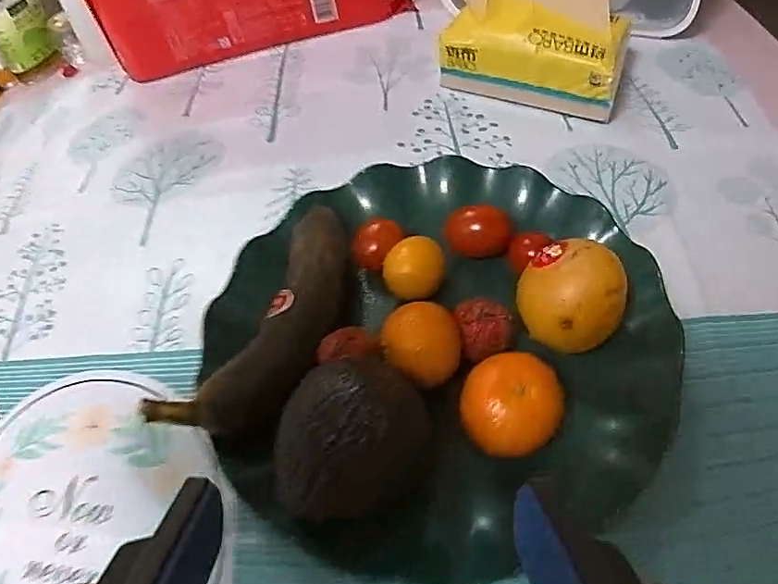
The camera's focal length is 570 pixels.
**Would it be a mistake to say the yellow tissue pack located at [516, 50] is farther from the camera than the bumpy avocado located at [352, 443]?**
No.

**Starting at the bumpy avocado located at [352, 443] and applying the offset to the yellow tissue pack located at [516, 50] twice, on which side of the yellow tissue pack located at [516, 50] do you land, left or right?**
Right.

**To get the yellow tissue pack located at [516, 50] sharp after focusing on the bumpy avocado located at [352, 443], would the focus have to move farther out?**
Yes.

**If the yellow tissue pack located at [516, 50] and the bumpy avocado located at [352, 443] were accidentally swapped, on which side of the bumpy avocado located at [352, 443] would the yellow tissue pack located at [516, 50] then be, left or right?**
Left.

